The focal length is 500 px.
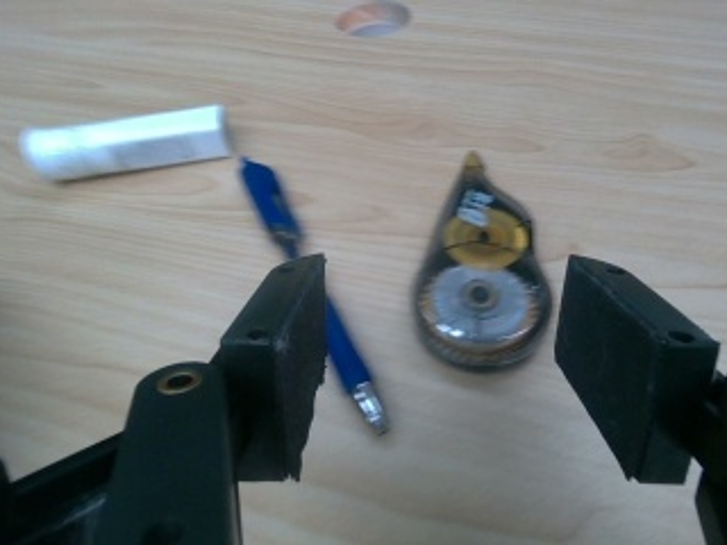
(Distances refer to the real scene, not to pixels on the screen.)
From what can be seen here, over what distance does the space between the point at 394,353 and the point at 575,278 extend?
94 millimetres

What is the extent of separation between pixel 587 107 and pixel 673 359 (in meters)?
0.213

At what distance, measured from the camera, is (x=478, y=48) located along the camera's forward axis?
0.939 ft

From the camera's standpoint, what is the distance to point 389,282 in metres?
0.194

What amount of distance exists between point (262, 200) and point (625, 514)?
0.175 m

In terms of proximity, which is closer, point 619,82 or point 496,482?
point 496,482

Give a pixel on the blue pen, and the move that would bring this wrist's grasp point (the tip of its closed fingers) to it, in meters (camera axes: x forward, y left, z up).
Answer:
(344, 350), offset (0.057, 0.022, -0.020)

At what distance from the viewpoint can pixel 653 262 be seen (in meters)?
0.185

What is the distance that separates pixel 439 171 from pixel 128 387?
156mm

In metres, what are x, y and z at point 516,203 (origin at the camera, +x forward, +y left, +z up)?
(0.194, -0.062, 0.028)

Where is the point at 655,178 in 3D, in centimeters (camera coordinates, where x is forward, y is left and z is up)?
(21.1, -13.0, 4.2)

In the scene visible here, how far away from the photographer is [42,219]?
24.0cm

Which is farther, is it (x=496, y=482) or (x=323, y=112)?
(x=323, y=112)

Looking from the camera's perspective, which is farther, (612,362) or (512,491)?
(512,491)

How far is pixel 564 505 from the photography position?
0.462 ft

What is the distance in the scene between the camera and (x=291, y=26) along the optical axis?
325 millimetres

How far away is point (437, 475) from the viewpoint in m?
0.150

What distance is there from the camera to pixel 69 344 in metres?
0.196
